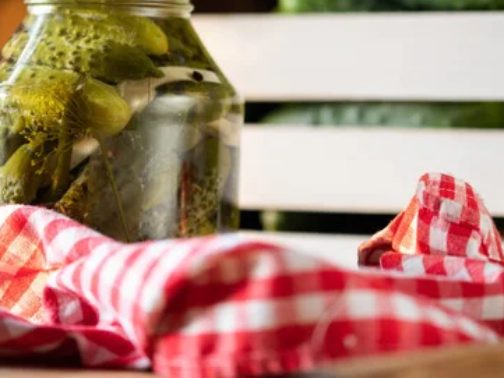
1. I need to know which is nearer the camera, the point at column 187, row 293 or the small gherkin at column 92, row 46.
the point at column 187, row 293
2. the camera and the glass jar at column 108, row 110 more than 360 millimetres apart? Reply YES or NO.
YES
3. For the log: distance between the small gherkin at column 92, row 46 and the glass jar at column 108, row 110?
37 millimetres
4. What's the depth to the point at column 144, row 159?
753 millimetres
